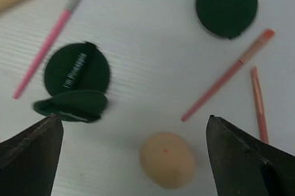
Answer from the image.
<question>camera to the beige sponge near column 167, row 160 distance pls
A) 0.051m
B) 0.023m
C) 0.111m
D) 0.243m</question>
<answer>D)</answer>
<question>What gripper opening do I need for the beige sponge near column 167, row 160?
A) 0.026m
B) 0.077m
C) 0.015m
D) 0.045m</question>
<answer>D)</answer>
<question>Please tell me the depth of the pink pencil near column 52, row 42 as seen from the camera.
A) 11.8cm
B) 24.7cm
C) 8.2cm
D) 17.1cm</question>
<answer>B)</answer>
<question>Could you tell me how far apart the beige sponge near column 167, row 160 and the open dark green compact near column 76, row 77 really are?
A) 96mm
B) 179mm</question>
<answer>A)</answer>
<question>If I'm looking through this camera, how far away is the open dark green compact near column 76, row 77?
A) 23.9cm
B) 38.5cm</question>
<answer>A)</answer>
